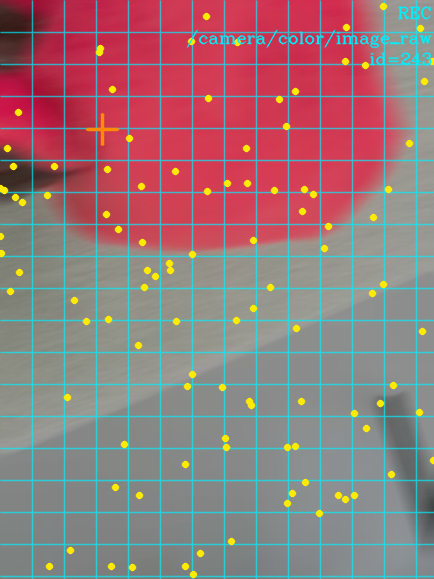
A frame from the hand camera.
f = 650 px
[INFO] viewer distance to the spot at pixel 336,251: 26.5 cm
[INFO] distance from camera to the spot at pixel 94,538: 88.3 cm
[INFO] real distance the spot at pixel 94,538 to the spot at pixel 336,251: 71.4 cm
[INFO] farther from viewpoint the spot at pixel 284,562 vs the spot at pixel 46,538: The spot at pixel 284,562
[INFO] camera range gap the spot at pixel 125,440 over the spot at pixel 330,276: 53.9 cm
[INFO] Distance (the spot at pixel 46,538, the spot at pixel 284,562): 35.6 cm
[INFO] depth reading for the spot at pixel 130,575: 94.6 cm
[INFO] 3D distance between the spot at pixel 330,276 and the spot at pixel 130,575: 77.7 cm
